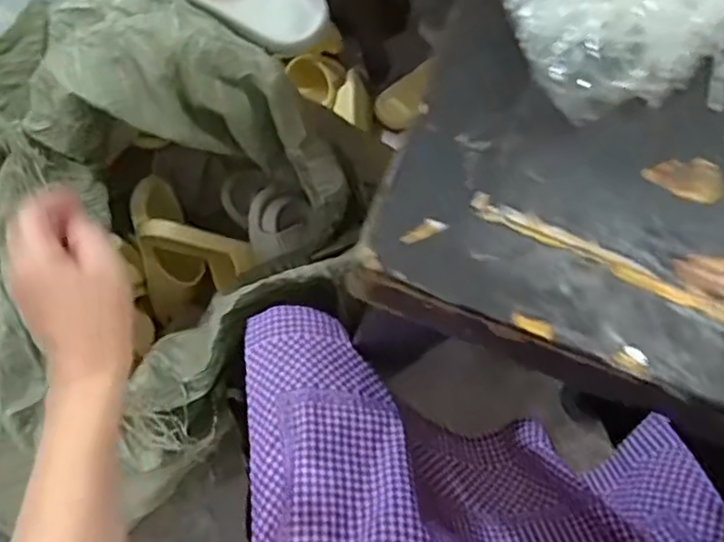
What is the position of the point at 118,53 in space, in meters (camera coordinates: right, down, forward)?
(-0.230, -0.204, 0.601)

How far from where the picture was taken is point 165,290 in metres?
1.013

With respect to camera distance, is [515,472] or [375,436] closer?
[375,436]

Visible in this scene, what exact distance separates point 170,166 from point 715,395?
2.796 feet

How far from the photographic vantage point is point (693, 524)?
61.6cm

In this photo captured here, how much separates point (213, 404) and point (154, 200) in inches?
13.38

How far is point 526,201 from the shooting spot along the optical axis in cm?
29.2

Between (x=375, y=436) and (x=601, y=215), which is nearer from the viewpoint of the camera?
(x=601, y=215)

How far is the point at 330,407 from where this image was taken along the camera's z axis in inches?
23.24

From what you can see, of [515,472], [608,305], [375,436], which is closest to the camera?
[608,305]

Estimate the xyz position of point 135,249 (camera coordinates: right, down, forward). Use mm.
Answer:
(-355, -34, 1014)

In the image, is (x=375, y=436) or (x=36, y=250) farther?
(x=375, y=436)

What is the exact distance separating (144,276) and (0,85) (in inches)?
14.68

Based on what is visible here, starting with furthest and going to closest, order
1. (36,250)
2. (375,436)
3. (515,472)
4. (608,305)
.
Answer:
1. (515,472)
2. (375,436)
3. (36,250)
4. (608,305)

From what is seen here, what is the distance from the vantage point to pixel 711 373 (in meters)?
0.280

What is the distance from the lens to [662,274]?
287 mm

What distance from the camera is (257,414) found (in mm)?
597

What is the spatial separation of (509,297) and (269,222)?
624 mm

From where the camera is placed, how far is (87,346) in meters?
0.362

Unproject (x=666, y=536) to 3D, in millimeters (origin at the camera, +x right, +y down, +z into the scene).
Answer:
(261, 229, 614)

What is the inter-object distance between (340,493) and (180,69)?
40.8 cm

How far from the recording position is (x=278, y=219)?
0.865 metres

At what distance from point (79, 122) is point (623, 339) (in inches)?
22.57
